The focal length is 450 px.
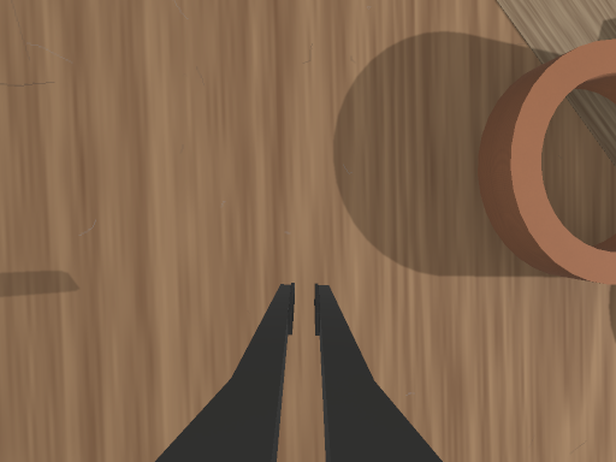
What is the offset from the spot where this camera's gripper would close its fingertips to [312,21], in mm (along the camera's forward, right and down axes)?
(28, 3, -111)

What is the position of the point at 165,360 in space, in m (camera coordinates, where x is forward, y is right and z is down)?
(0.183, -0.058, 0.052)

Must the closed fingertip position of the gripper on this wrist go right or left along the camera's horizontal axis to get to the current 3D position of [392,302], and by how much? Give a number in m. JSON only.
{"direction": "right", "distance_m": 0.039}

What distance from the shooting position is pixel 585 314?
219 millimetres

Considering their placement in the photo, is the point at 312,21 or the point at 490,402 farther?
the point at 490,402

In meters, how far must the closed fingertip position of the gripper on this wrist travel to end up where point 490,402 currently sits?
0.114

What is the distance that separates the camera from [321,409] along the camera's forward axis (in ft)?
0.641

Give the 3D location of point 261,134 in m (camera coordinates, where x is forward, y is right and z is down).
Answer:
(0.188, -0.019, -0.040)

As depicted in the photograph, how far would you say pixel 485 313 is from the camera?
20.9 cm

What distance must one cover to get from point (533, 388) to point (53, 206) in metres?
0.225

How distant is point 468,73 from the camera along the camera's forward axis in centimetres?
20.4

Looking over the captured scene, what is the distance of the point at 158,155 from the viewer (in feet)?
0.591

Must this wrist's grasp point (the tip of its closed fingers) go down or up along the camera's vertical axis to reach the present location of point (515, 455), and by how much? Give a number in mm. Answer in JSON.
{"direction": "down", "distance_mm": 84}

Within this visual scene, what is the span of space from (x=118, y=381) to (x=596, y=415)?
223 mm

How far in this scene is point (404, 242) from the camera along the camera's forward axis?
201mm

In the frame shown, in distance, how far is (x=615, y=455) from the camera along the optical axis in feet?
0.735

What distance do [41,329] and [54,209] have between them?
4.6 centimetres

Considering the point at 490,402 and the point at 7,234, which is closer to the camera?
the point at 7,234

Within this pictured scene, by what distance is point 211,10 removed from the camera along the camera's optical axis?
0.183 m

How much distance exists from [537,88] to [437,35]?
0.049 m

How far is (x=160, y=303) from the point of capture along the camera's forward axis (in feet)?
0.597

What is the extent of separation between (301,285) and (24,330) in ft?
0.356

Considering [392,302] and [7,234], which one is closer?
[7,234]

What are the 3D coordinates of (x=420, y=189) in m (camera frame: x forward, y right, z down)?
(0.201, 0.050, -0.019)

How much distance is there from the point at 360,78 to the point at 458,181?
0.064 m
